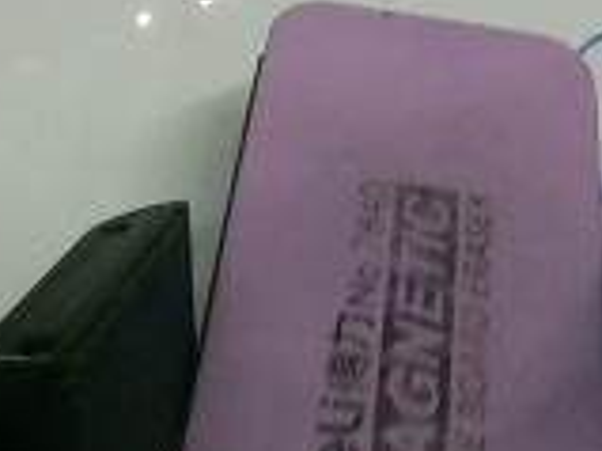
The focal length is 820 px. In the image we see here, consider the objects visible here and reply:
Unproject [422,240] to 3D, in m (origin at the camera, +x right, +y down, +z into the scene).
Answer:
(0.014, 0.002, 0.093)

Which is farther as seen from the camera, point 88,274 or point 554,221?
point 554,221

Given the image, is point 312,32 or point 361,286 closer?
point 361,286

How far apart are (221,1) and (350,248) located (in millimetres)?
89

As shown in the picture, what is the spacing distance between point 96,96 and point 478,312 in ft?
0.277

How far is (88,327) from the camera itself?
0.073 m

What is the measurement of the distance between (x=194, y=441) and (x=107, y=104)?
0.085m

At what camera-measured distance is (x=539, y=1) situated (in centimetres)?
17.1

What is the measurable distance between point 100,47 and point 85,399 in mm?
102

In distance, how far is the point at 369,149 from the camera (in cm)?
9.9

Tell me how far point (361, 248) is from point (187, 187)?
0.058m

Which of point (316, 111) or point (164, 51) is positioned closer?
point (316, 111)

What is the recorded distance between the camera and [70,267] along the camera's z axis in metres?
0.085

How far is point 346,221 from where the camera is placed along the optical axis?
9.5 centimetres

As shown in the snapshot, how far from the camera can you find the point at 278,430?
83 mm

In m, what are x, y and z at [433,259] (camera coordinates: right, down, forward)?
(0.015, 0.004, 0.094)

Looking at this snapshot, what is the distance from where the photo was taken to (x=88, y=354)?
0.072 metres

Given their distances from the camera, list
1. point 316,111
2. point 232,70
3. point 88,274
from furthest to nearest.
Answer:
point 232,70 → point 316,111 → point 88,274

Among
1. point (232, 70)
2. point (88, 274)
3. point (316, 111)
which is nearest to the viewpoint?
point (88, 274)

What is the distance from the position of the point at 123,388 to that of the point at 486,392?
0.044m

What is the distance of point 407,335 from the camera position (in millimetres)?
88

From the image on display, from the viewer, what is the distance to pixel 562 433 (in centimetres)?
9.6

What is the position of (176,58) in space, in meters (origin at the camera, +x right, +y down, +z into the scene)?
(-0.023, -0.031, 0.158)
